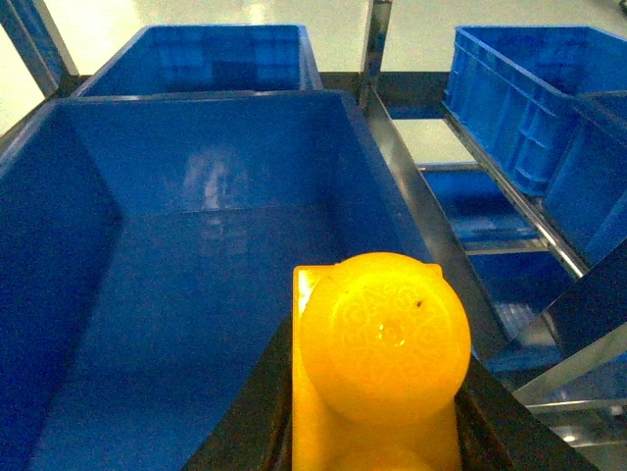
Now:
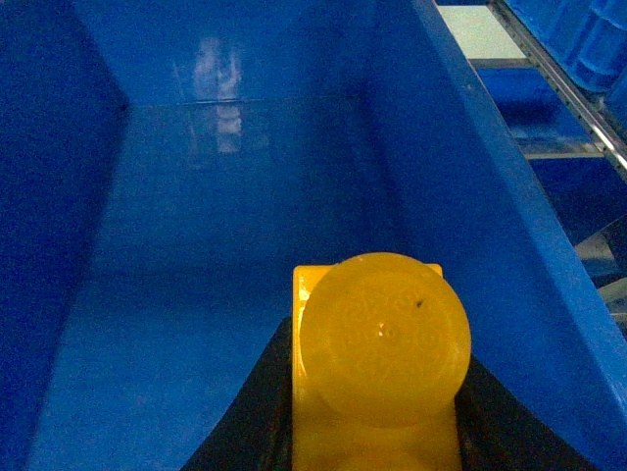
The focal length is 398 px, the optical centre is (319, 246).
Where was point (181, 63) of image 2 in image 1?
[170, 177]
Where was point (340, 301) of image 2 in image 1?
moved
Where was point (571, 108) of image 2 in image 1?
[518, 207]
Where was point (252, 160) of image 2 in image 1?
[232, 263]
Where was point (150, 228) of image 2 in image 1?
[134, 330]
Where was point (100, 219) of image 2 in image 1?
[86, 322]
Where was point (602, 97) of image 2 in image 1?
[540, 200]
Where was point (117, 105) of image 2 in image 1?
[110, 216]
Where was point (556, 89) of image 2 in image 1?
[504, 191]
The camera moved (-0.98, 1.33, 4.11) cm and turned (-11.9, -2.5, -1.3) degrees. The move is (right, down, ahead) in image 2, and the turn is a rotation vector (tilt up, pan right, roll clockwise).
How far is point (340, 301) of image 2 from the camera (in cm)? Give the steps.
In image 1: it moved, so can't triangulate
Estimated depth ≈ 6.8 cm
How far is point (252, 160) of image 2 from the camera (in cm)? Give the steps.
In image 1: (232, 263)
Lens distortion: small
Corrected for the turn = (232, 263) rotated by (11.9, 2.5, 1.3) degrees = (250, 178)
Parallax in y = 178 - 160 = 18 px
Pixels from centre = 178 - 246 = -68 px
Depth = (focal length * move down - pixels from centre * move ahead) / parallax = (398 * 1.33 - (-68) * 4.11) / 18 = (529.34 - (-279.48)) / 18 = 808.82 / 18 = 44.9 cm
